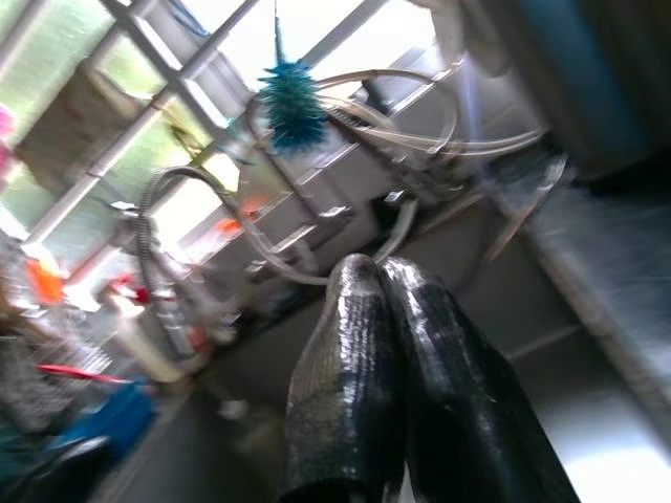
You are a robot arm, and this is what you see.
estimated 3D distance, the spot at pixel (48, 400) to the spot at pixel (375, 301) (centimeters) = 77.6
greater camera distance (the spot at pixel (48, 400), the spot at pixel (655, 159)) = spot at pixel (48, 400)
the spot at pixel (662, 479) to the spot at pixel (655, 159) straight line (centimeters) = 26.8
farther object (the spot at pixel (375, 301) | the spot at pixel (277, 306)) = spot at pixel (277, 306)
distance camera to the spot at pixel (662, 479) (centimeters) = 34.8
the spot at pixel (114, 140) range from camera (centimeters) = 69.9
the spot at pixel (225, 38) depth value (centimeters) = 64.1
